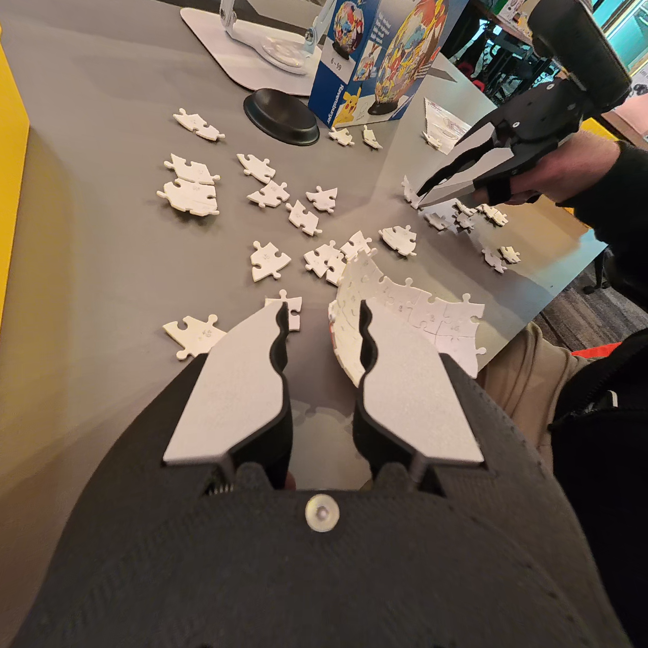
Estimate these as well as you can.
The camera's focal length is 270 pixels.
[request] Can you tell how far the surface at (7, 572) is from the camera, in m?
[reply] 0.103
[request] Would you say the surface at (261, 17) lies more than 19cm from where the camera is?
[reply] yep
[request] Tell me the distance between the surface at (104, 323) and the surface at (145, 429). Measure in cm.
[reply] 12.1
